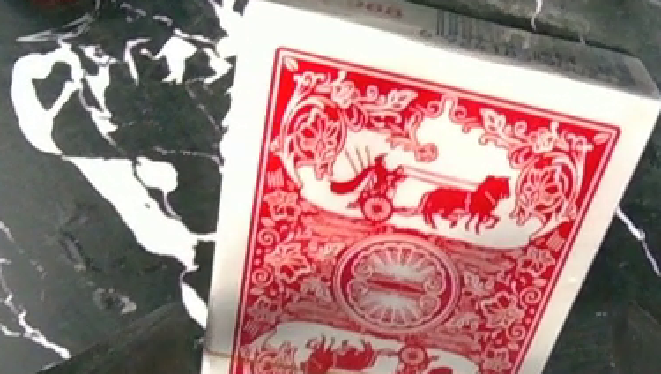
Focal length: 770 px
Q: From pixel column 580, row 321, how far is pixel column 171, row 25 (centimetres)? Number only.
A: 10.1
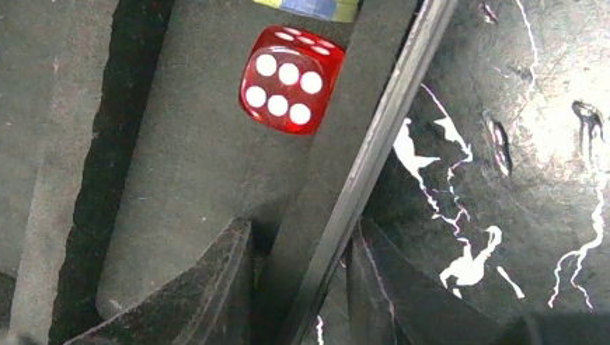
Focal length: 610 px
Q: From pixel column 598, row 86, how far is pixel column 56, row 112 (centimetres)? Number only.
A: 12.6
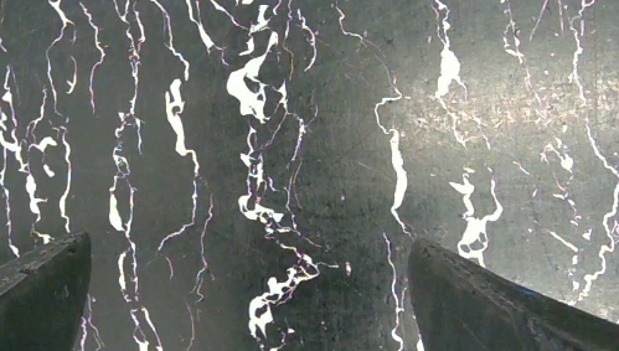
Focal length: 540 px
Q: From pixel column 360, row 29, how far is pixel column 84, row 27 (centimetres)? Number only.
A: 19.8
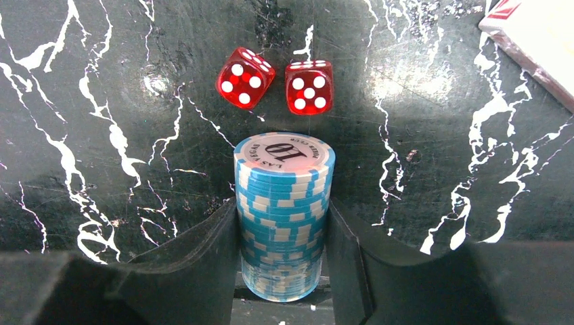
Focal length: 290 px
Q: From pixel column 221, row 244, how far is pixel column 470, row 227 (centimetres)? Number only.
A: 13.0
